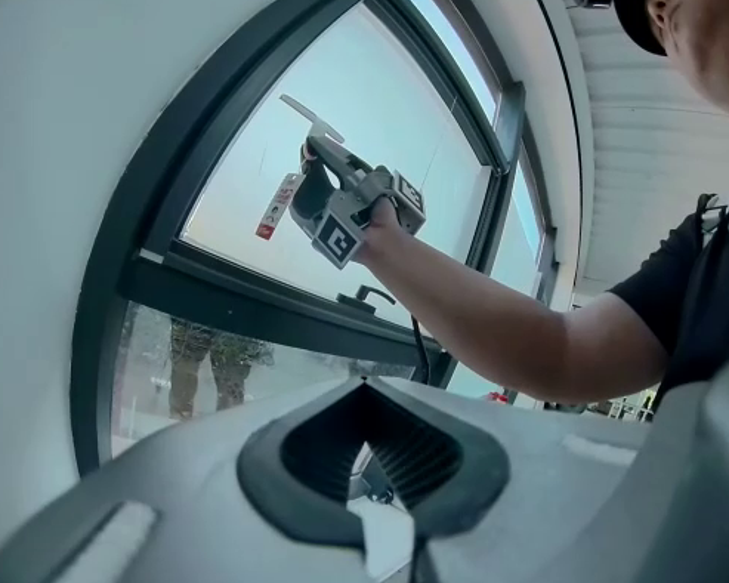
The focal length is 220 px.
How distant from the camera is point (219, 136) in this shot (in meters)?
0.22

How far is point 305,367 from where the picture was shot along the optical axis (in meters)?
0.52

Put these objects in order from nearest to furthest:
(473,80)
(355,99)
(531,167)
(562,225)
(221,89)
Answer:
(221,89)
(355,99)
(473,80)
(531,167)
(562,225)

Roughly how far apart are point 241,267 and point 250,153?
0.20m

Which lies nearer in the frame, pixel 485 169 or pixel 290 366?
pixel 290 366

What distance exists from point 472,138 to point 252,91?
76.3cm

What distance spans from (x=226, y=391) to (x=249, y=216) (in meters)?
0.37

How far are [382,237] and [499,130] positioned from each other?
1.13 meters

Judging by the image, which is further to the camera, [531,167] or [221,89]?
[531,167]

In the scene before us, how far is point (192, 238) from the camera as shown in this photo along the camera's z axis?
11.91 inches

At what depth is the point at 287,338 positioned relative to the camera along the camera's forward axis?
1.276 ft

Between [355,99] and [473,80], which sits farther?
[473,80]

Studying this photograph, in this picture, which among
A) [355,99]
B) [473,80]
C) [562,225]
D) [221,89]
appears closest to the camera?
[221,89]

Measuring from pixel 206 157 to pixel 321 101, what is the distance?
0.935ft

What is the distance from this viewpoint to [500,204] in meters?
0.77

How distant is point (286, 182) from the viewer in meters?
0.27

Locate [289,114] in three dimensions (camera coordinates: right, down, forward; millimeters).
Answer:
(-145, -334, 333)

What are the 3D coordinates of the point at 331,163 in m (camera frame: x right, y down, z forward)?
(-0.042, -0.164, 0.255)

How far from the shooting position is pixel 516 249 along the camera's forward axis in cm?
133.5

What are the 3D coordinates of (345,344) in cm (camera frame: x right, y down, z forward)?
(-4.1, 11.4, 47.9)

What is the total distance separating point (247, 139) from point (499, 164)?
34.93 inches

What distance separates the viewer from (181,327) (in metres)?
0.32

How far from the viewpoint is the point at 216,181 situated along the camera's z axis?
0.991 ft
